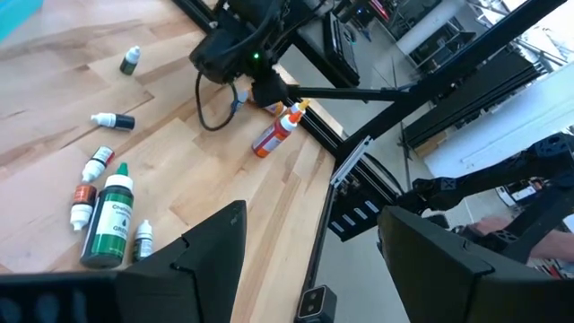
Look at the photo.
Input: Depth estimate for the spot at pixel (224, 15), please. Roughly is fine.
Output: Around 41 cm
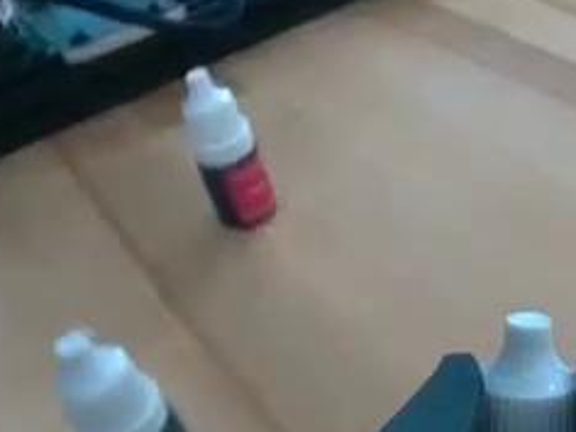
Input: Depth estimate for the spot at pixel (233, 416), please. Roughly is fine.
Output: Around 19 cm
